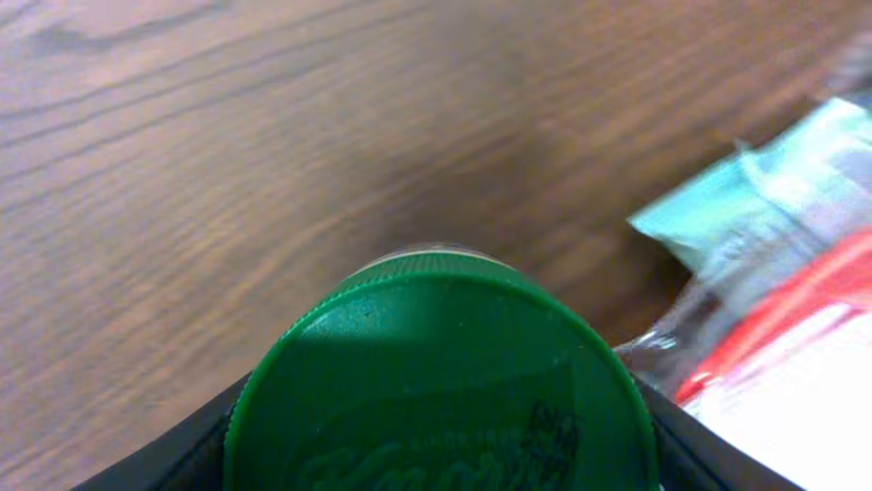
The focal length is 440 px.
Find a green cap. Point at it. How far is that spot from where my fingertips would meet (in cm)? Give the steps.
Where the fingertips would meet: pixel (430, 405), depth ≈ 9.5 cm
Green cap: pixel (429, 360), depth ≈ 7.0 cm
Ahead = object depth − fingertip depth = 7.0 − 9.5 = -2.5 cm
Right of the fingertips ≈ 0.0 cm
Down from the fingertips ≈ -1.6 cm
Distance = √(ahead² + right² + down²) = √((-2.5)² + 0.0² + (-1.6)²) = 3.0 cm
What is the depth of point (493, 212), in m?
0.171
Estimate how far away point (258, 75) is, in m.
0.202
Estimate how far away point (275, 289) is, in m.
0.170
